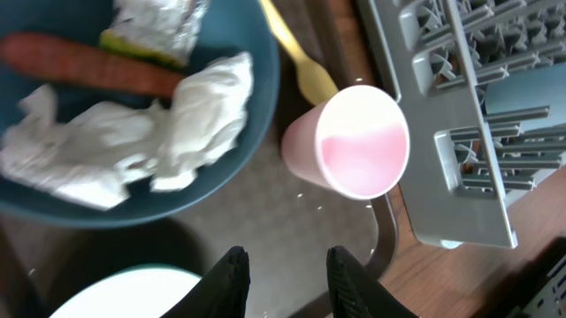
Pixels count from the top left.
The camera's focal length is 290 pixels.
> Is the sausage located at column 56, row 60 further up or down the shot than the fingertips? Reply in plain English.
In the shot, the sausage located at column 56, row 60 appears further up.
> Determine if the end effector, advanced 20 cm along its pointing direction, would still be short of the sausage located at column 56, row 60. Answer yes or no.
no
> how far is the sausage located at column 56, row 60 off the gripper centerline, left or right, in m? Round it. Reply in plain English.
To line the gripper up with the sausage located at column 56, row 60, it needs to move 0.14 m to the left.
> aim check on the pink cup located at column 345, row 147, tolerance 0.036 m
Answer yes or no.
no
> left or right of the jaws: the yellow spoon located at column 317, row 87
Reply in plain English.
Relative to the end effector, the yellow spoon located at column 317, row 87 falls on the right.
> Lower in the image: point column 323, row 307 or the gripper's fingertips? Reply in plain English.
Point column 323, row 307 is lower in the image.
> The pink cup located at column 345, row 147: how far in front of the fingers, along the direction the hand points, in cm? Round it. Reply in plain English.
The along-axis distance from the fingertips to the pink cup located at column 345, row 147 works out to 16 cm.
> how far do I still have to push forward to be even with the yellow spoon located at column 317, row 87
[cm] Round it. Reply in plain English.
The forward distance from the fingertips along the approach axis to the yellow spoon located at column 317, row 87 is 20 cm.
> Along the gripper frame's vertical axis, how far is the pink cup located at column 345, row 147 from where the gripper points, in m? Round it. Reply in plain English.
The gripper's vertical error to the pink cup located at column 345, row 147, expressed in its own frame, is 0.03 m down.
